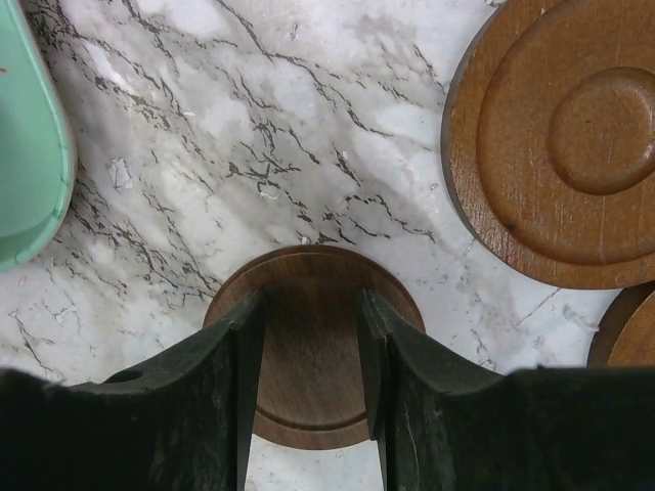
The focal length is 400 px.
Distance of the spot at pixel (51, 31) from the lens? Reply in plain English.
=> Around 5.4 inches.
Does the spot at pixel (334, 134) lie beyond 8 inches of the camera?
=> no
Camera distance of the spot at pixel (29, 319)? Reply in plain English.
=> Looks like 6.6 inches.
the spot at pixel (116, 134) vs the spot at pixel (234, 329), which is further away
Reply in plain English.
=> The spot at pixel (116, 134) is further.
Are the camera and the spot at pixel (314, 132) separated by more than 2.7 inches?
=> yes
